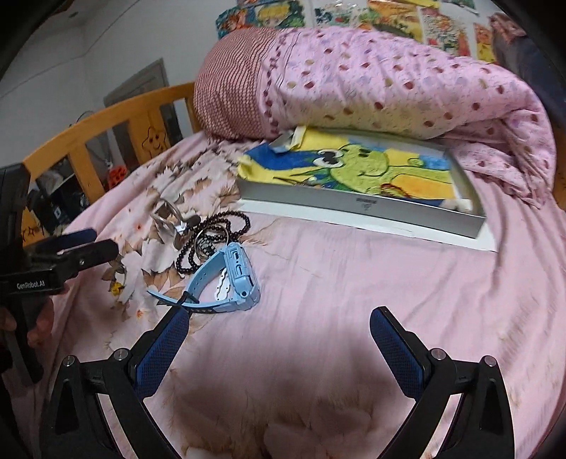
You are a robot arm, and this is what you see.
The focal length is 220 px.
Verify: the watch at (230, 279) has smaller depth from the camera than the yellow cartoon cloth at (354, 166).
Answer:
yes
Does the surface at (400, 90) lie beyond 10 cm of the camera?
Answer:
yes
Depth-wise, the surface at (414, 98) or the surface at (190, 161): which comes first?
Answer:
the surface at (414, 98)
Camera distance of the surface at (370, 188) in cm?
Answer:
29 cm
